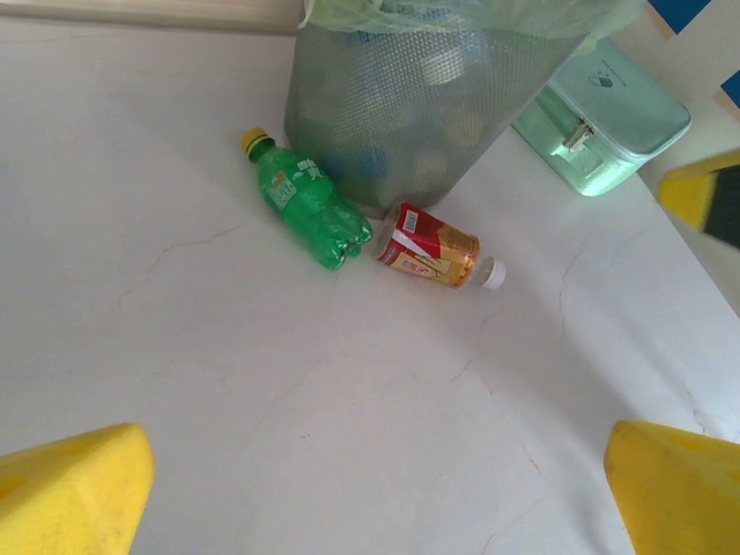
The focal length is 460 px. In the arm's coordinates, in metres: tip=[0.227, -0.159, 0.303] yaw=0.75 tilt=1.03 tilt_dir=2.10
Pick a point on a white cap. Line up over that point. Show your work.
White cap: at (497, 276)
Where the gripper would land: (243, 520)
Offset right in the picture ~ 0.220 m
Offset up in the picture ~ 0.221 m
Picture right, in the arm's axes = (cos(yaw), sin(yaw)) = (cos(0.75), sin(0.75)) = (0.732, 0.682)
Picture up, in the arm's axes = (-sin(yaw), cos(yaw)) = (-0.682, 0.732)
Move = offset right * picture right + offset up * picture up = 0.220 * (0.732, 0.682) + 0.221 * (-0.682, 0.732) = (0.010, 0.312) m
Goal = tip + move = (0.227, -0.159) + (0.010, 0.312) = (0.237, 0.153) m
Length of the move = sqrt(0.010**2 + 0.312**2) = 0.312 m
Already lined up (within 0.02 m)? 0.312 >= 0.02, so no
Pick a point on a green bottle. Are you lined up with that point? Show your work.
Green bottle: at (332, 228)
Where the gripper would land: (243, 520)
Offset right in the picture ~ 0.043 m
Offset up in the picture ~ 0.234 m
Picture right, in the arm's axes = (cos(yaw), sin(yaw)) = (cos(0.75), sin(0.75)) = (0.732, 0.682)
Picture up, in the arm's axes = (-sin(yaw), cos(yaw)) = (-0.682, 0.732)
Move = offset right * picture right + offset up * picture up = 0.043 * (0.732, 0.682) + 0.234 * (-0.682, 0.732) = (-0.128, 0.201) m
Goal = tip + move = (0.227, -0.159) + (-0.128, 0.201) = (0.099, 0.042) m
Length of the move = sqrt((-0.128)**2 + 0.201**2) = 0.238 m
Lined up (within 0.02 m)? 0.238 >= 0.02, so no
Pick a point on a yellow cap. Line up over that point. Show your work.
Yellow cap: at (252, 135)
Where the gripper would land: (243, 520)
Offset right in the picture ~ -0.040 m
Offset up in the picture ~ 0.333 m
Picture right, in the arm's axes = (cos(yaw), sin(yaw)) = (cos(0.75), sin(0.75)) = (0.732, 0.682)
Picture up, in the arm's axes = (-sin(yaw), cos(yaw)) = (-0.682, 0.732)
Move = offset right * picture right + offset up * picture up = -0.040 * (0.732, 0.682) + 0.333 * (-0.682, 0.732) = (-0.256, 0.216) m
Goal = tip + move = (0.227, -0.159) + (-0.256, 0.216) = (-0.029, 0.057) m
Length of the move = sqrt((-0.256)**2 + 0.216**2) = 0.335 m
Already lined up (within 0.02 m)? 0.335 >= 0.02, so no
